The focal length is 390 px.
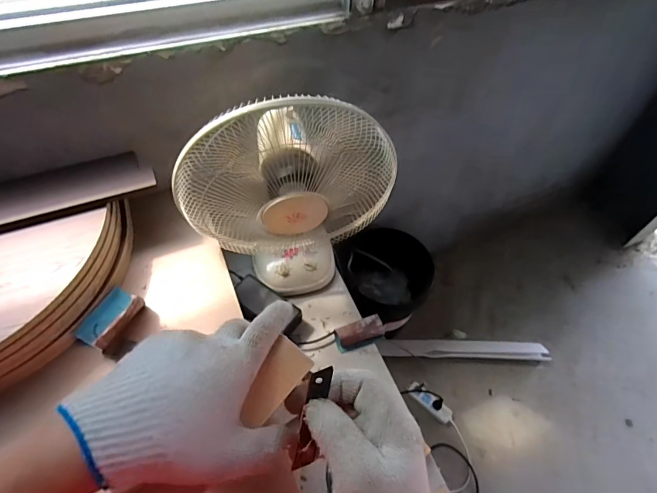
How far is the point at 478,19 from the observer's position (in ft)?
3.279

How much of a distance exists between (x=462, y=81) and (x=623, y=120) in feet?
3.211

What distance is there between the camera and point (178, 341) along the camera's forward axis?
0.284 meters

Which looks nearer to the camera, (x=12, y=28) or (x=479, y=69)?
(x=12, y=28)

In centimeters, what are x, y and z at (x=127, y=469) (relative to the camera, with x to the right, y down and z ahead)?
(-11.4, 12.7, 22.0)

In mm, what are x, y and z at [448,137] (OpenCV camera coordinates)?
(395, -361, 1278)

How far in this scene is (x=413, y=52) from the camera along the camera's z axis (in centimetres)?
93.9

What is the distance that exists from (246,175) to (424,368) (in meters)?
1.045

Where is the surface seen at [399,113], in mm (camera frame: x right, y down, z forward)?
(196, -366, 1069)

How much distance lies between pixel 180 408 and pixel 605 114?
1872 millimetres

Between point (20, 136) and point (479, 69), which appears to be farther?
point (479, 69)

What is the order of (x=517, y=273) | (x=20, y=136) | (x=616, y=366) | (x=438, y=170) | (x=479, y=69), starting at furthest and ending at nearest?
(x=517, y=273)
(x=616, y=366)
(x=438, y=170)
(x=479, y=69)
(x=20, y=136)

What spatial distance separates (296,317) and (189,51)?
61.0cm

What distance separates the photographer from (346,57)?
87.6 cm

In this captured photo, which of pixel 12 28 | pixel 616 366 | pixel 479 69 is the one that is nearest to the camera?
pixel 12 28

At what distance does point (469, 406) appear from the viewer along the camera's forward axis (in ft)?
4.764

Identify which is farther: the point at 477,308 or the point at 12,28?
the point at 477,308

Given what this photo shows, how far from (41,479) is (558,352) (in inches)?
69.31

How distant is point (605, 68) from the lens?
1329mm

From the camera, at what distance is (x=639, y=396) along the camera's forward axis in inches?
58.36

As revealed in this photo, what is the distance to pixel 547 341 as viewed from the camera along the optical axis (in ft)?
5.274

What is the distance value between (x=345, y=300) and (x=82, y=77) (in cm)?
72.5

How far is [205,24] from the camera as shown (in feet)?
2.541
